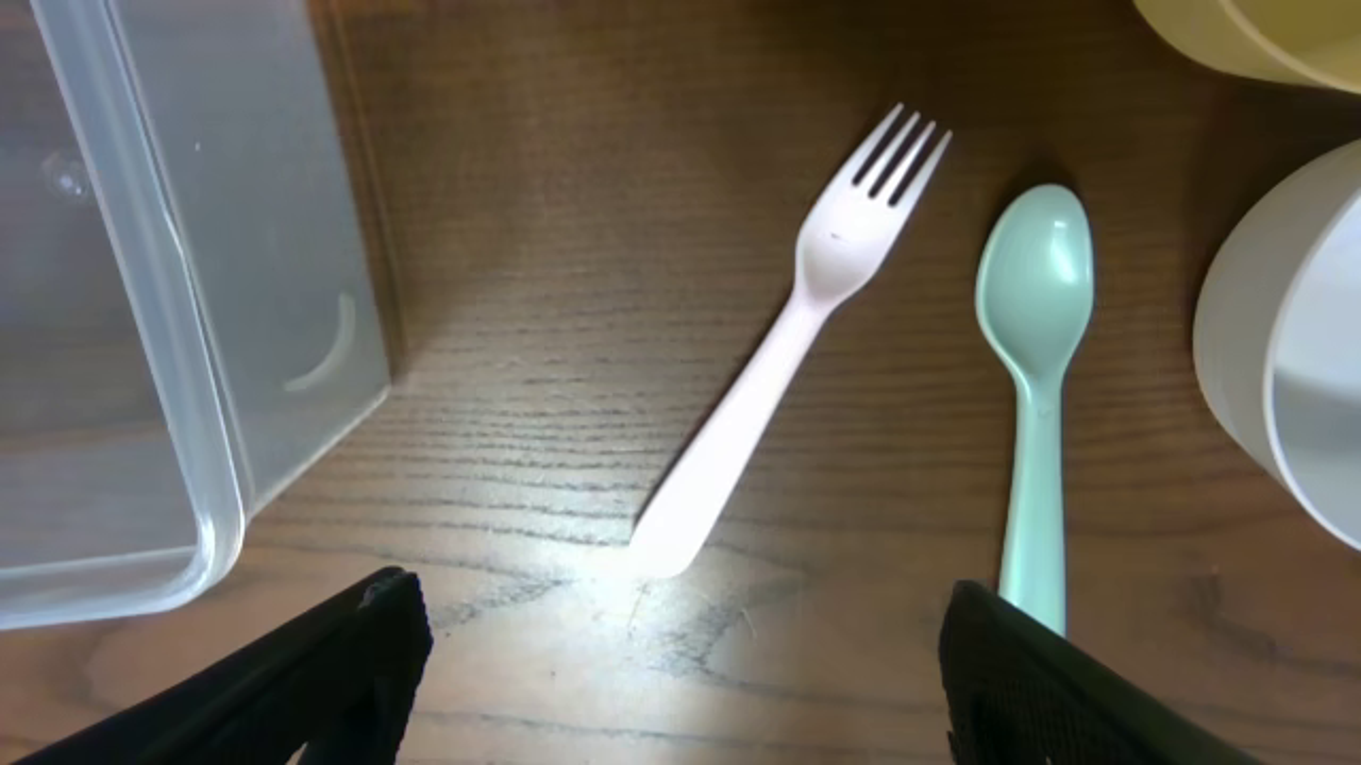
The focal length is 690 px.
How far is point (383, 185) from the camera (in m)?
0.206
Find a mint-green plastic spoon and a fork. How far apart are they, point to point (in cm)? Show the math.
Mint-green plastic spoon: at (1036, 290), depth ≈ 19.7 cm
Fork: at (858, 215), depth ≈ 19.8 cm
Gap in the image plane ≈ 5.5 cm
Depth gap = 19.8 − 19.7 = 0.1 cm
Straight-line distance = √(gap in the image plane² + depth gap²) = √(5.5² + 0.1²) = 5.5 cm
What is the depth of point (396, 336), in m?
0.218
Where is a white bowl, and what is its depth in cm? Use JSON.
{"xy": [1279, 311], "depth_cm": 16.0}
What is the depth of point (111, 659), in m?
0.257
